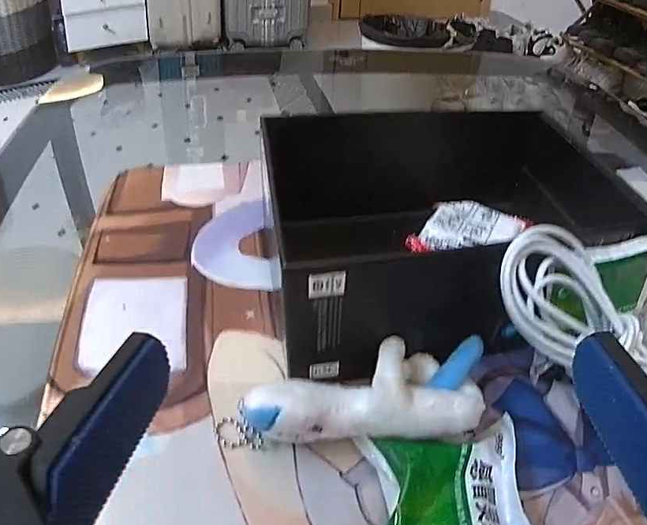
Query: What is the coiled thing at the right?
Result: A white cable
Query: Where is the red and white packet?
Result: Inside the black box
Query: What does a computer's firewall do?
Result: Filters network traffic
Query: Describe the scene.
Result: A glass table with a colorful cartoon-style mat holds an open black box with a packet in it. A white and blue plush toy on a chain, a green package and a coiled white cable lie around the box, between two dark blue gripper fingers. Suitcases, drawers and a shoe rack are in the background.
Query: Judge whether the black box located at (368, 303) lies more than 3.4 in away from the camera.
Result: yep
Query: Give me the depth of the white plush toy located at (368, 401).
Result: 6.6 in
